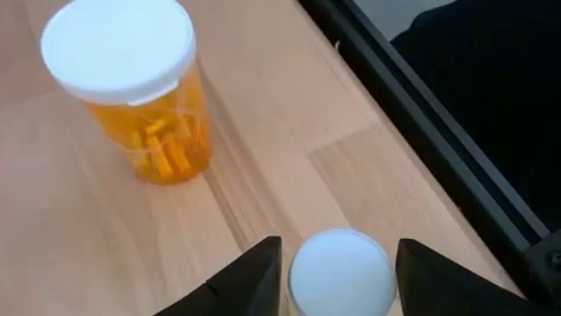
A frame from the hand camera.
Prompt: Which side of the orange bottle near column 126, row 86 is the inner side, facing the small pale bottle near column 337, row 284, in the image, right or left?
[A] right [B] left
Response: A

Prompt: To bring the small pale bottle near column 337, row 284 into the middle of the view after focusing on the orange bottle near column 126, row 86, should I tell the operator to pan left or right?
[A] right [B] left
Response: A

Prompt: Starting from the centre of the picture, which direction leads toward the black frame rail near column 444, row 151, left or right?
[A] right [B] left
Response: A

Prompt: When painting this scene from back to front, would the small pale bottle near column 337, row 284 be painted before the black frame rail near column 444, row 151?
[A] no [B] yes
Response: A

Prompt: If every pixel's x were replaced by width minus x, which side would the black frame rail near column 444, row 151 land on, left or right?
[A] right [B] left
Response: B

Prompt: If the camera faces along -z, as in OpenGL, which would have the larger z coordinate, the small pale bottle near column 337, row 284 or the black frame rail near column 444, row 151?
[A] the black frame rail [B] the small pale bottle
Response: B

